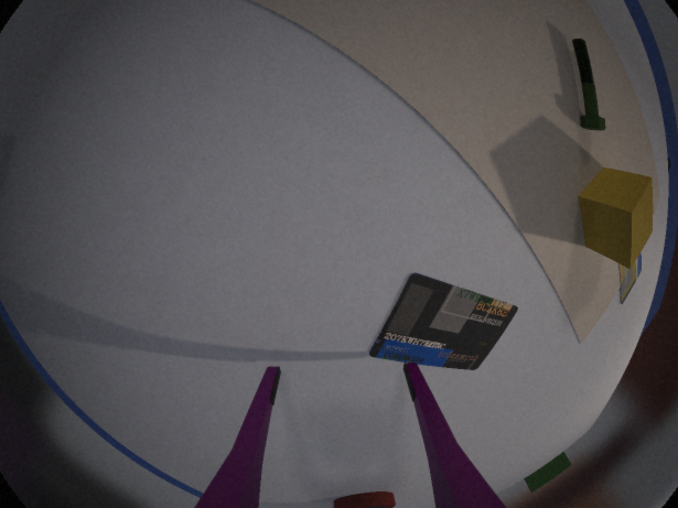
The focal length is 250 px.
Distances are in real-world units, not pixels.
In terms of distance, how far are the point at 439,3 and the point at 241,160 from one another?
117mm

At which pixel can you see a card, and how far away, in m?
(442, 325), 0.128 m

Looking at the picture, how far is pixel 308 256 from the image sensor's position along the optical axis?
0.11 m

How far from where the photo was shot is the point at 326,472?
19.3 cm

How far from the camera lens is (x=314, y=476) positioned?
19.7cm

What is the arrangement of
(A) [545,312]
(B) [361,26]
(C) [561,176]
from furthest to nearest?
(A) [545,312]
(C) [561,176]
(B) [361,26]

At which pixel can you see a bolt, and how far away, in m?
(591, 112), 0.078 m

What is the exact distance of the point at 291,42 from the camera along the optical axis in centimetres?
7.7

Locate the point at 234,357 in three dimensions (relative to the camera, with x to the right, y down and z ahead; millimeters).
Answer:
(-60, 59, 128)

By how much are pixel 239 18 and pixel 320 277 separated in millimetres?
125

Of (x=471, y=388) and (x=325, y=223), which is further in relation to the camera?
(x=471, y=388)

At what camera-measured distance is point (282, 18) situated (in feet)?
0.23

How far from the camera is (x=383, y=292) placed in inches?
4.67

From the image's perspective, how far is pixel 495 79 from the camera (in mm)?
84

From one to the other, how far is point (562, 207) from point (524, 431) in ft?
1.04

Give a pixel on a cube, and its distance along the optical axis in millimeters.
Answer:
(614,214), 81 millimeters

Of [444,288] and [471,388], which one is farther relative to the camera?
[471,388]

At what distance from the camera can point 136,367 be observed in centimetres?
13.0

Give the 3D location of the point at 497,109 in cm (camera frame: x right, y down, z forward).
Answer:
(7.4, -6.8, 8.9)

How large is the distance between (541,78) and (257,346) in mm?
215
